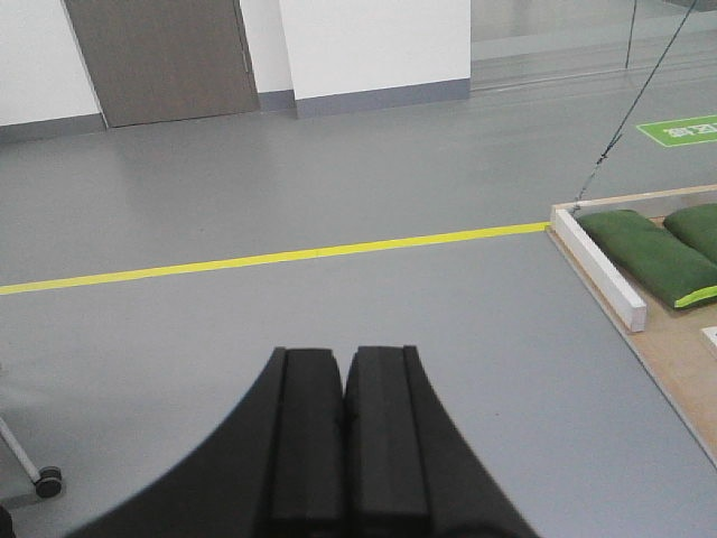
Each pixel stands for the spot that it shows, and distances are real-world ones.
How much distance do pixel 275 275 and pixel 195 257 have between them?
1.104 ft

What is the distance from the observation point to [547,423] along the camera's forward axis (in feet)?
3.799

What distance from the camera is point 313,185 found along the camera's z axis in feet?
7.547

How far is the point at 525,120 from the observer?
2622 mm

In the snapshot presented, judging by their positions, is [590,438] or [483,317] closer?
[590,438]

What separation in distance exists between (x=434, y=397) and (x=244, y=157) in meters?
2.625

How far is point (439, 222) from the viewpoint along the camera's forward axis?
192.0 cm

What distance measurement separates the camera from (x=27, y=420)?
1.348 metres

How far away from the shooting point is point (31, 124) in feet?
10.737

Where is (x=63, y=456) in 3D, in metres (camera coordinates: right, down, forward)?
(-0.626, 0.472, 1.240)

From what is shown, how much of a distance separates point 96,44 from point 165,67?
0.370 m

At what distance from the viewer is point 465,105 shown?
113.91 inches

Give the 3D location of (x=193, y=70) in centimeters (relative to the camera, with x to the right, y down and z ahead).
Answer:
(-86.0, -98.4, 315.2)

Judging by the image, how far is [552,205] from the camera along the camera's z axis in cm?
174.9

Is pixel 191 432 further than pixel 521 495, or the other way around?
pixel 191 432

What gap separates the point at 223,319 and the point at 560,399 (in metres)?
0.911

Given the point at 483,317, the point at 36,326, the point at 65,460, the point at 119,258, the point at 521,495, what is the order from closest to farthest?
1. the point at 521,495
2. the point at 65,460
3. the point at 483,317
4. the point at 36,326
5. the point at 119,258

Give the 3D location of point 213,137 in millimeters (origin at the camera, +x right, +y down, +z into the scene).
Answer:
(-702, -567, 2953)

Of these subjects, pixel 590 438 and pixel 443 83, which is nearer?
pixel 590 438

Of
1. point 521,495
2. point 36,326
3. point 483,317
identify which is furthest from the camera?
point 36,326

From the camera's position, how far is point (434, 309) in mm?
1514

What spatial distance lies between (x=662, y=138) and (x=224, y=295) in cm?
186.1

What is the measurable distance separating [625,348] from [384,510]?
4.612 ft
